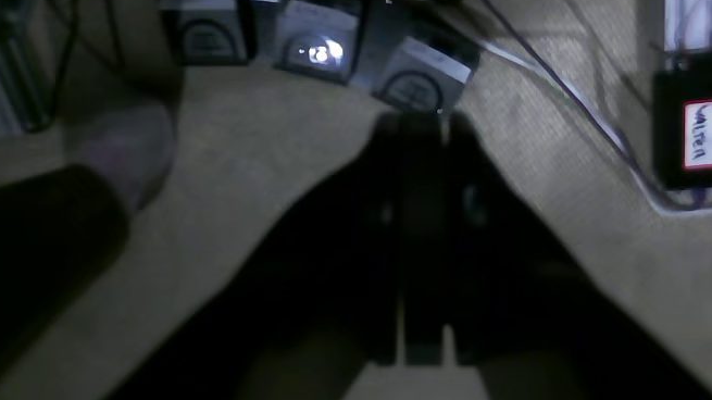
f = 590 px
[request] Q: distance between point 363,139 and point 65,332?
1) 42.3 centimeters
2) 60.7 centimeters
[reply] 2
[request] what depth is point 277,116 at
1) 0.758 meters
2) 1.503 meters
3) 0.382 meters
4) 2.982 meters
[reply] 1
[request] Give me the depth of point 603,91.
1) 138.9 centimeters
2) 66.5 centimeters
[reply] 2
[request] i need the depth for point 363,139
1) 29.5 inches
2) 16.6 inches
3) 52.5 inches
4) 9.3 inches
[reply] 1
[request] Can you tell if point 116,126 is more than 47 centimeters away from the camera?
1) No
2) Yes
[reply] 2
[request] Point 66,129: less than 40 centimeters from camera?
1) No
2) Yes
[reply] 1
